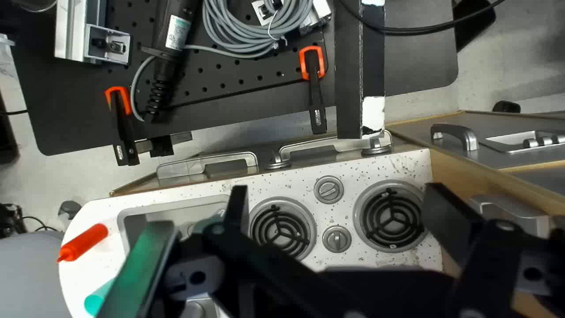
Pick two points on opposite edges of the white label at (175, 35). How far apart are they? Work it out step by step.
True size: about 3.8 cm
Endpoints: (172, 48), (181, 18)
Size in pixels = sqrt((181 - 172)^2 + (48 - 18)^2) = 31 px
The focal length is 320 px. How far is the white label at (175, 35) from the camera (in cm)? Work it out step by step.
Distance = focal length * true size / size in pixels = 320 * 3.8 / 31 = 39.2 cm
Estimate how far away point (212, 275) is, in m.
0.103
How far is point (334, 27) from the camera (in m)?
0.398
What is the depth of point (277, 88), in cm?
42.9
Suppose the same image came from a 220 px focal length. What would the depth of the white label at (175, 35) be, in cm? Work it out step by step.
Distance = focal length * true size / size in pixels = 220 * 3.8 / 31 = 27.0 cm
